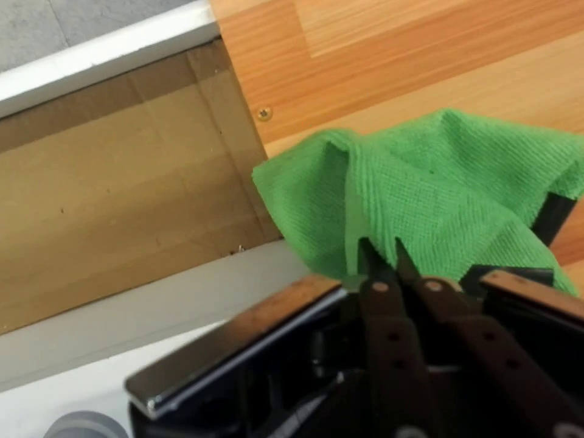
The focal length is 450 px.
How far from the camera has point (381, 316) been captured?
105 mm

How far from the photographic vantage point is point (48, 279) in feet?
1.137

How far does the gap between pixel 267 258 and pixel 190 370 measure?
0.229m

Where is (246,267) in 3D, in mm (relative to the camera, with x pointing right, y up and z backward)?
(-32, -35, -317)

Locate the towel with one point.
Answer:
(445,188)

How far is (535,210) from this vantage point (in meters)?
0.206

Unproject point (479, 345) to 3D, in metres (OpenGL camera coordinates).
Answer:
(0.039, -0.026, -0.091)

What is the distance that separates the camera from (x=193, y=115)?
1.000 ft

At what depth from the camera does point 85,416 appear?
0.887ft

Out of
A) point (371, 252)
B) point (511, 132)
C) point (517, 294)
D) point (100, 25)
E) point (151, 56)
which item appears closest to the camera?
point (517, 294)

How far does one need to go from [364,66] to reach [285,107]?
0.141 ft

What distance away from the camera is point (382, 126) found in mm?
221

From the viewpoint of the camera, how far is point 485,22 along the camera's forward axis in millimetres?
207

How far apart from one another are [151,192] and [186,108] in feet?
0.221

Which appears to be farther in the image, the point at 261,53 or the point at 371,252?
the point at 261,53

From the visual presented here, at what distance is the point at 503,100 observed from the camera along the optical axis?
0.716ft

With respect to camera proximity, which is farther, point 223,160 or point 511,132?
point 223,160

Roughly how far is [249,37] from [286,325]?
0.495 ft
